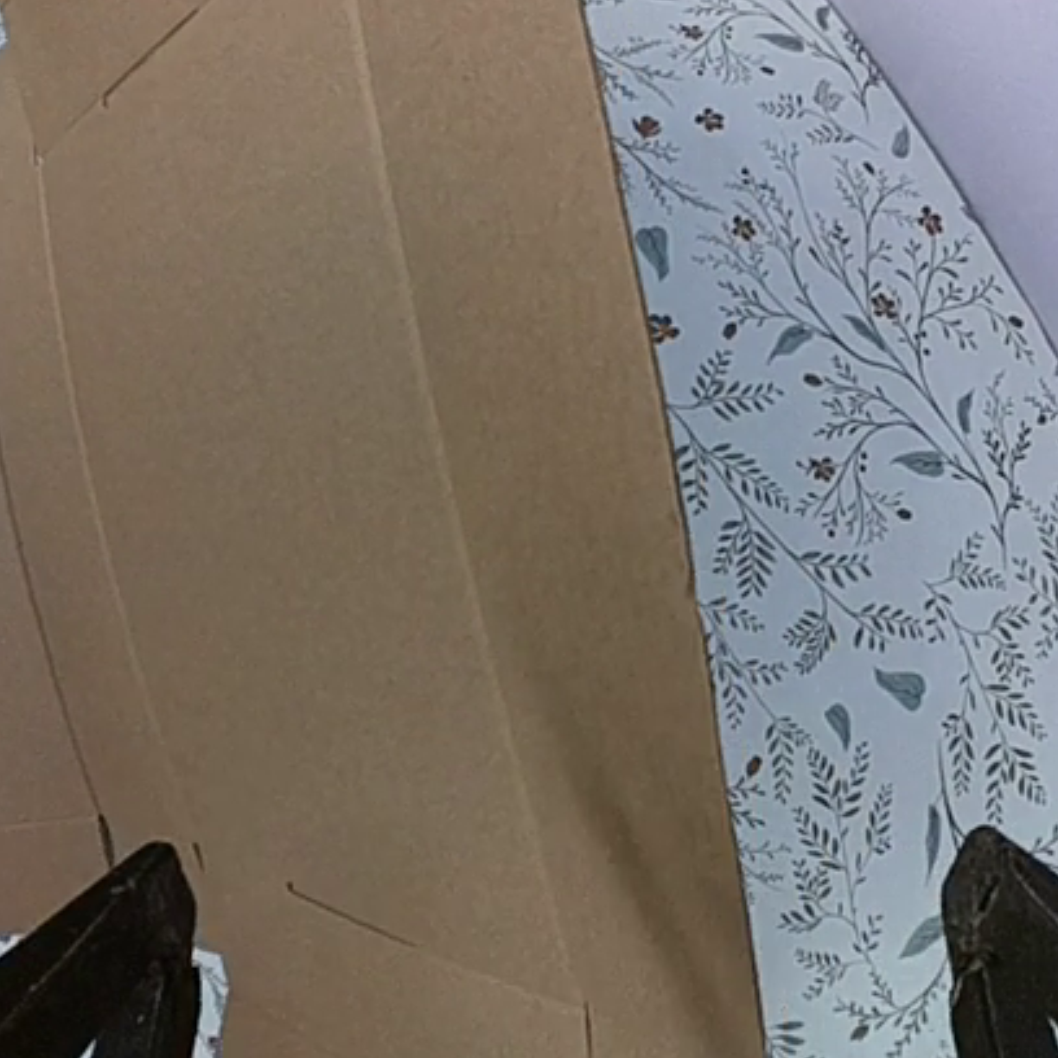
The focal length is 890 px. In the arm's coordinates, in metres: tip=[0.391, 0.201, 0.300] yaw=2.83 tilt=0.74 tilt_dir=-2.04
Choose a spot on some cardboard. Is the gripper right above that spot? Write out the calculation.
Cardboard: pixel (291, 540)
Going straight down, the gripper lands at: (516, 826)
Offset right in the picture ≈ -0.049 m
Offset up in the picture ≈ 0.061 m
Picture right, in the arm's axes = (cos(yaw), sin(yaw)) = (cos(2.83), sin(2.83)) = (-0.952, 0.307)
Picture up, in the arm's axes = (-sin(yaw), cos(yaw)) = (-0.307, -0.952)
Move = offset right * picture right + offset up * picture up = -0.049 * (-0.952, 0.307) + 0.061 * (-0.307, -0.952) = (0.028, -0.073) m
New position = tip + move = (0.391, 0.201) + (0.028, -0.073) = (0.419, 0.128) m
Distance to move = sqrt(0.028^2 + (-0.073)^2) = 0.078 m
Lined up (within 0.02 m)? 0.078 >= 0.02, so no
